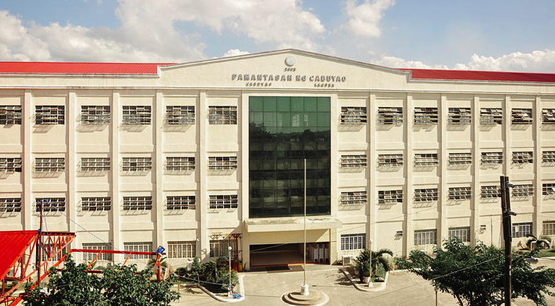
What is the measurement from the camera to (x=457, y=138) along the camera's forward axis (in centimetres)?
2977

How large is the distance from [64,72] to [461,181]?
32.0 meters

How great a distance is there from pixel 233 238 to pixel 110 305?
14.5m

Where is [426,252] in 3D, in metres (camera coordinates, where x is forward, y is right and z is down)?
(29.47, 12.08, 8.06)

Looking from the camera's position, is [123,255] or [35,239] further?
[123,255]

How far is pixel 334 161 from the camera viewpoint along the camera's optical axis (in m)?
28.0

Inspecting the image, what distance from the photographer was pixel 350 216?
28328 millimetres

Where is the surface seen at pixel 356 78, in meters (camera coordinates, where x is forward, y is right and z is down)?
(28.28, 6.12, -5.78)

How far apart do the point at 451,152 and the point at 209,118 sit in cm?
1956

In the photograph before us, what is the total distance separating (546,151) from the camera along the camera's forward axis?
3150 cm

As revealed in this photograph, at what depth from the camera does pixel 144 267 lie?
85.3 ft

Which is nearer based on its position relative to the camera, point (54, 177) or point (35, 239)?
point (35, 239)

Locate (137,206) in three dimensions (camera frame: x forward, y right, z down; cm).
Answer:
(2617, -1007, 385)

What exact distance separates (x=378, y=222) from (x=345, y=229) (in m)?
2.82

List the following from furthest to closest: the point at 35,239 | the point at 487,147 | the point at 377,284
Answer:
1. the point at 487,147
2. the point at 377,284
3. the point at 35,239

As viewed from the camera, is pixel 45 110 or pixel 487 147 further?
pixel 487 147

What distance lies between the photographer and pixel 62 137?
2561 centimetres

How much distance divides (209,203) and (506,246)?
1880cm

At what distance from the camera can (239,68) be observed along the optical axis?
26938 mm

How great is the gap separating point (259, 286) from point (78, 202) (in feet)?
45.9

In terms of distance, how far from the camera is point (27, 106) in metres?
25.2

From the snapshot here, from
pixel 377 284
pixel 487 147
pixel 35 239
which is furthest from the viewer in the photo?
pixel 487 147

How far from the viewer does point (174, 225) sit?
86.6 feet
